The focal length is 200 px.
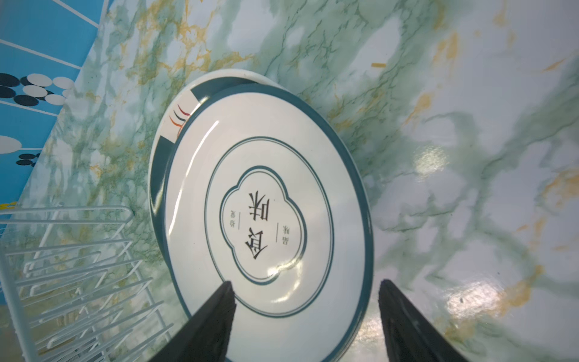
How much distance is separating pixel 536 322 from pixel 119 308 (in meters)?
0.452

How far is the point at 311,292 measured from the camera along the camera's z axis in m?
0.129

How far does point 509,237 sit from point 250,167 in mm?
165

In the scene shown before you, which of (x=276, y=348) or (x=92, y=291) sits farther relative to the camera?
(x=92, y=291)

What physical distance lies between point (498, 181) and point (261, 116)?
5.77 inches

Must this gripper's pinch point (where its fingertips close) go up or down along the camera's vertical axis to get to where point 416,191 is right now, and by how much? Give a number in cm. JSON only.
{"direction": "up", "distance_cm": 4.1}

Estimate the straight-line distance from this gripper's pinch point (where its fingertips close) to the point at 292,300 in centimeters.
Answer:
5.2

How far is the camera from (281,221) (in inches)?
5.49

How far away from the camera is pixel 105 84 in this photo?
0.912 feet

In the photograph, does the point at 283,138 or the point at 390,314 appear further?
the point at 283,138

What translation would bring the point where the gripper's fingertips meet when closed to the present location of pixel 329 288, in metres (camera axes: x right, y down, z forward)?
(0.015, 0.012, 0.026)

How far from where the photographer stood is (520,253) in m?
0.115

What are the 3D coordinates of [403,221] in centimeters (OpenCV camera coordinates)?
(6.6, 2.9, 13.8)

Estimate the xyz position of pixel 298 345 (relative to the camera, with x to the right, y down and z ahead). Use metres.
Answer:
(-0.005, 0.103, 0.131)

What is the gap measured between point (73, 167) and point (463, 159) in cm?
51.9

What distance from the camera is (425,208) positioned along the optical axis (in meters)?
0.132

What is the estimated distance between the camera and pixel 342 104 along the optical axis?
0.150m

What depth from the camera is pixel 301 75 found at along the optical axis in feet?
0.531

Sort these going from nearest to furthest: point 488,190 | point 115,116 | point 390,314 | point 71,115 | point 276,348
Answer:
point 390,314 < point 488,190 < point 276,348 < point 115,116 < point 71,115

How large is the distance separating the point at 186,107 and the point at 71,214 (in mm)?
365

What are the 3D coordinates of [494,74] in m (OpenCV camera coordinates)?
(0.107, -0.055, 0.115)

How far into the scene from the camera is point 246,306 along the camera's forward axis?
6.10 inches

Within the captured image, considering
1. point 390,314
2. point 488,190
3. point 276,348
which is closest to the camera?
point 390,314

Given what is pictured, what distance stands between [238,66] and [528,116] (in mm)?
209

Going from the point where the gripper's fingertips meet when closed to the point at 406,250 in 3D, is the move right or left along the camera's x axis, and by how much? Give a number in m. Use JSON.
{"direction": "right", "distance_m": 0.069}

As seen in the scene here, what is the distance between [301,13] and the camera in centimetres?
15.9

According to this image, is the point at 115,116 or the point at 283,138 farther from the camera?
the point at 115,116
